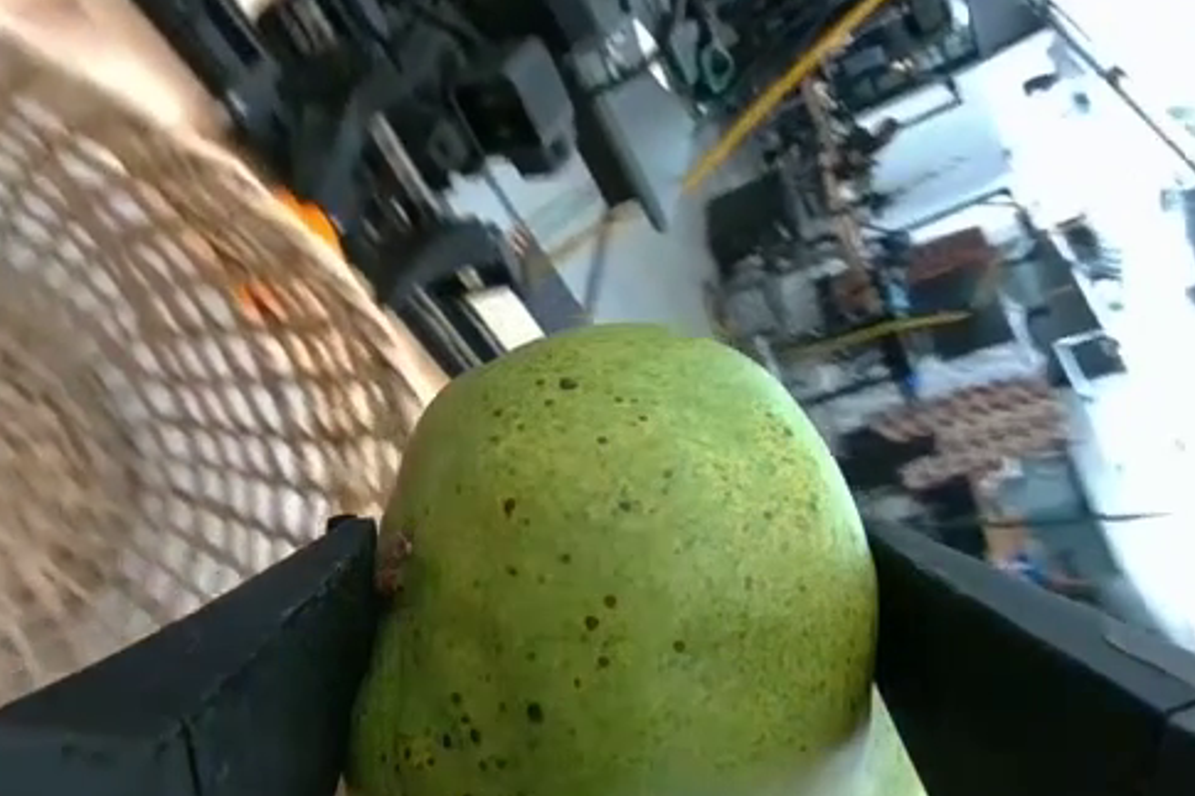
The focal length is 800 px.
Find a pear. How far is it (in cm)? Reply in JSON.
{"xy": [614, 577], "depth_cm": 7.9}
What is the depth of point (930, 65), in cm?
486.1
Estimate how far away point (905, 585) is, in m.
0.09
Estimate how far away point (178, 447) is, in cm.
41.7
